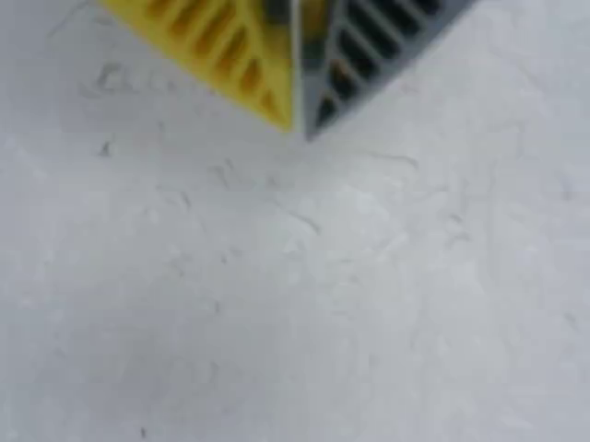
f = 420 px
- How far away does the spot at pixel (34, 428) sit from the point where this was shot? Use mm. Roughly is fine. Write numbers in words.
- one hundred twenty-one millimetres
- What's the distance to the spot at pixel (494, 318) from the camera position? Use mm. Roughly is fine. Write numbers in words.
- one hundred twenty-eight millimetres
- What is the distance between the camera and the spot at pixel (80, 323)? Use mm. Roughly is fine. Write numbers in words.
- one hundred twenty-three millimetres
- Could you work out the distance between the spot at pixel (494, 318) and the spot at pixel (34, 428)? Use mm. Roughly is fine. Write numbers in words.
- one hundred forty millimetres
- Guess how far the spot at pixel (62, 236) is from the lens. Use mm. Roughly is fine. Write numbers in words.
- one hundred twenty-two millimetres
